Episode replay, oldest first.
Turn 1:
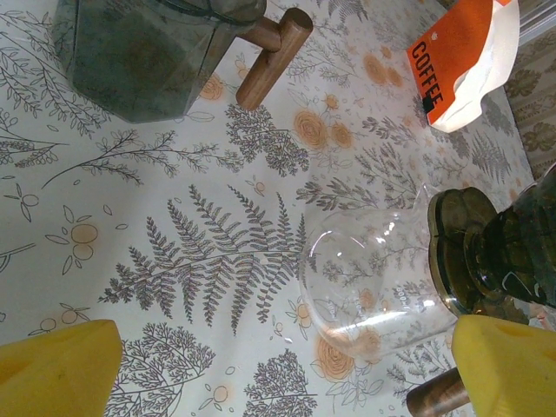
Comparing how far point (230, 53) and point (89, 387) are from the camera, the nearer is point (89, 387).
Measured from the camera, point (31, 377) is 63 mm away.
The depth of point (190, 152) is 237 mm.
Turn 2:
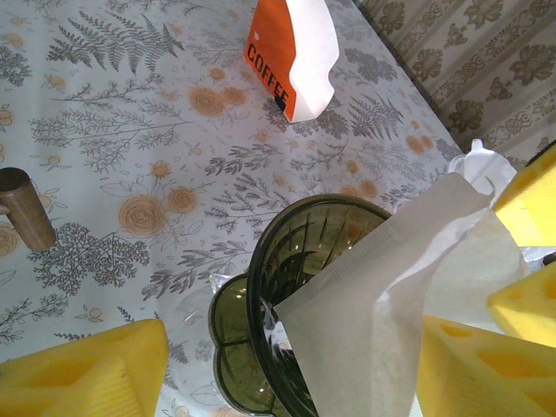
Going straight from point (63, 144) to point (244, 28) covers 335 mm.
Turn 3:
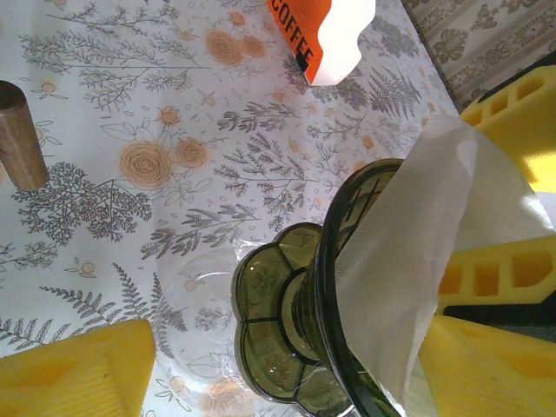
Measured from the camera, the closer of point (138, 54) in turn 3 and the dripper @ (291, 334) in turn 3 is the dripper @ (291, 334) in turn 3.
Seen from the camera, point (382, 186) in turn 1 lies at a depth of 361 mm.
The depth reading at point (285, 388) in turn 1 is 227 mm.
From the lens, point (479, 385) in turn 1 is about 83 mm away.
